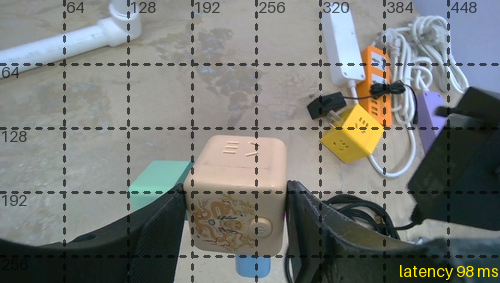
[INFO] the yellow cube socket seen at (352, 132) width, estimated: 3.0 inches.
